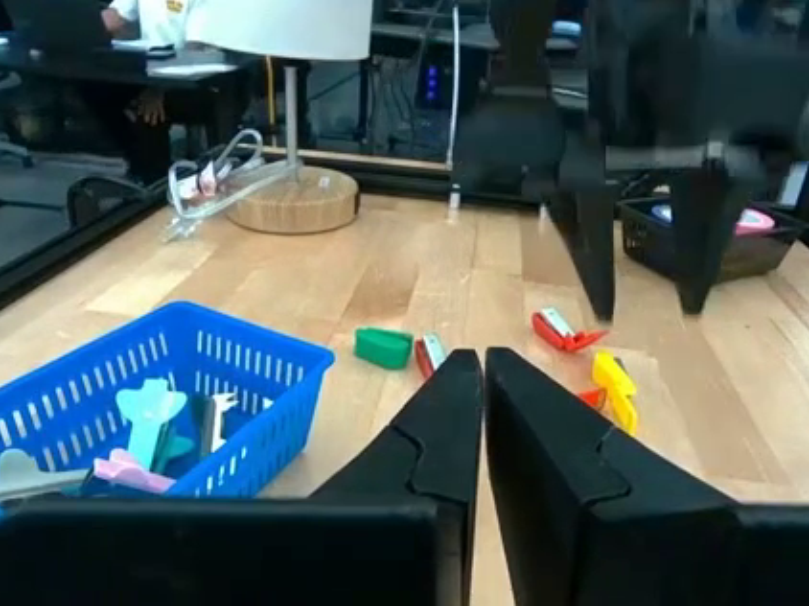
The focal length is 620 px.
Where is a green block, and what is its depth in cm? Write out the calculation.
Pixel: (382, 346)
Edges: (355, 342), (411, 354)
Apparent span = √((411 − 355)² + (354 − 342)²) = 57 px
True span ≈ 4.0 cm
Distance = focal length × true span / apparent span = 620 × 4.0 / 57 = 43.5 cm
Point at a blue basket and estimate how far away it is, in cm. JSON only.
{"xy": [50, 415], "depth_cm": 29.3}
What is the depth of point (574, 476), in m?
0.063
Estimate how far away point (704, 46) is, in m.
0.255
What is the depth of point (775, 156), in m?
0.300
